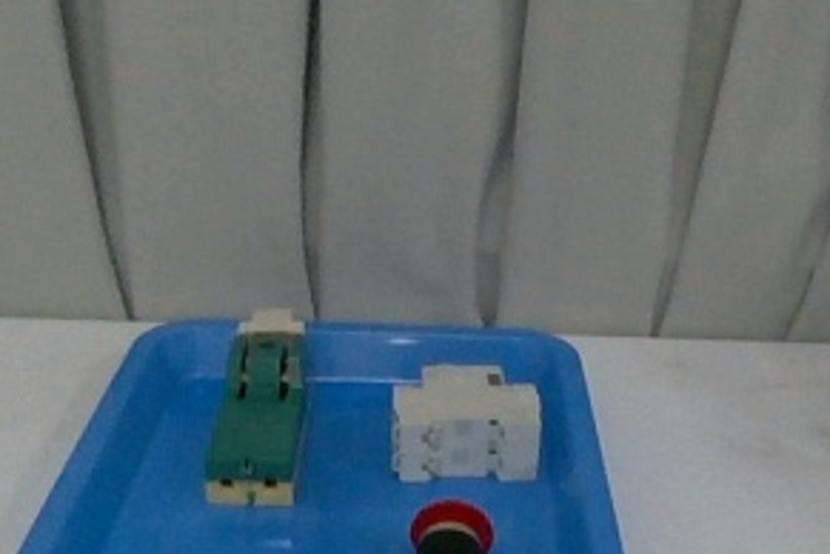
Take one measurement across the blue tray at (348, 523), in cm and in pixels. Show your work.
True size ≈ 26.1 cm
Edge pixels: (41, 511), (617, 535)
Size in pixels = sqrt((617 - 41)^2 + (535 - 511)^2) = 576 px
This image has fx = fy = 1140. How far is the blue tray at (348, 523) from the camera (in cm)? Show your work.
Distance from the camera = focal length * true size / size in pixels = 1140 * 26.1 / 576 = 51.7 cm
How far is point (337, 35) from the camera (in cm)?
63.1
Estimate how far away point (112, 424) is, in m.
0.586
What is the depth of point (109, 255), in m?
0.720
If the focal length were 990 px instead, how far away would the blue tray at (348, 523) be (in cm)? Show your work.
Distance from the camera = focal length * true size / size in pixels = 990 * 26.1 / 576 = 44.9 cm
